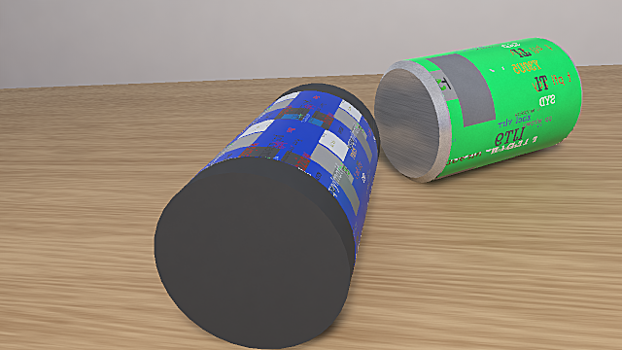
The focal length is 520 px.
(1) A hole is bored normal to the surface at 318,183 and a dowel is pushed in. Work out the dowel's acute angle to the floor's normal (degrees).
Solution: 43
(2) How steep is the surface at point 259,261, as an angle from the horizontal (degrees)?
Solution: 90
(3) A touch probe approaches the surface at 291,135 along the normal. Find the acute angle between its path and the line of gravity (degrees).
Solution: 13
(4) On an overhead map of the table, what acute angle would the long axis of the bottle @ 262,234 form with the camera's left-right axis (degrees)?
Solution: 79
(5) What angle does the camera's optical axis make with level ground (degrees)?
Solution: 21
